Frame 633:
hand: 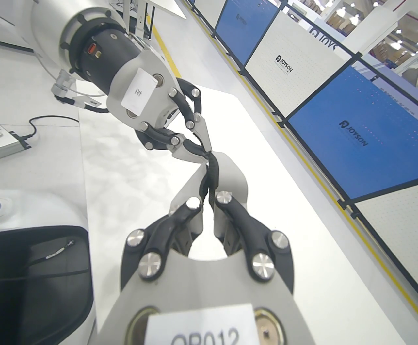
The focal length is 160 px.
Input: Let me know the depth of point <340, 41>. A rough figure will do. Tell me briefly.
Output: 1.9 metres or so.
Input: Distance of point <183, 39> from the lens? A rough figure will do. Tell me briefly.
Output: Roughly 2.4 metres.
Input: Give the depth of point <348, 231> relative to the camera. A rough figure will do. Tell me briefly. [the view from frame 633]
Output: Its depth is about 1.7 metres.
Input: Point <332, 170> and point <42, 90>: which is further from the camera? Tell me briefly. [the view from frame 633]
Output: Point <332, 170>, by depth.
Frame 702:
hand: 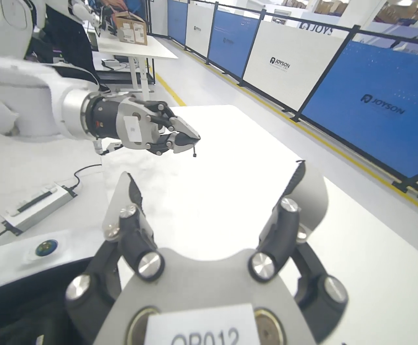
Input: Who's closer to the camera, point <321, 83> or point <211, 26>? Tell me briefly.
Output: That would be point <321, 83>.
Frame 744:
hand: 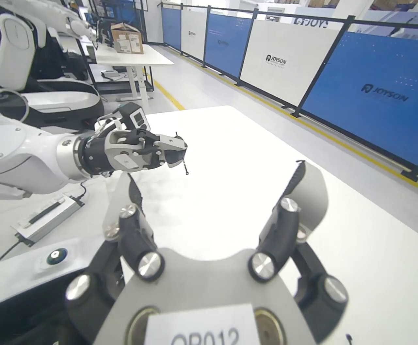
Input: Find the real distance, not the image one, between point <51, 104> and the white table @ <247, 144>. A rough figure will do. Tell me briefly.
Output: ~1.6 metres
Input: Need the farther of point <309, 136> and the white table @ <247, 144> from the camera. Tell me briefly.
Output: I'd go with point <309, 136>.
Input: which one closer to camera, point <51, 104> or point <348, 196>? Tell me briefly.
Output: Point <348, 196> is closer.
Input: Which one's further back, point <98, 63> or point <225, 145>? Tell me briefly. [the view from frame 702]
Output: Point <98, 63>, by depth.
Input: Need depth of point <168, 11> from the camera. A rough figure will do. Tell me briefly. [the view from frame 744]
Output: I'd estimate 4.0 metres.
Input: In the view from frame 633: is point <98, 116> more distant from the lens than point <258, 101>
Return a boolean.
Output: False
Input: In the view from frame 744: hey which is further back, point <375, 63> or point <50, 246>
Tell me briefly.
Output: point <375, 63>
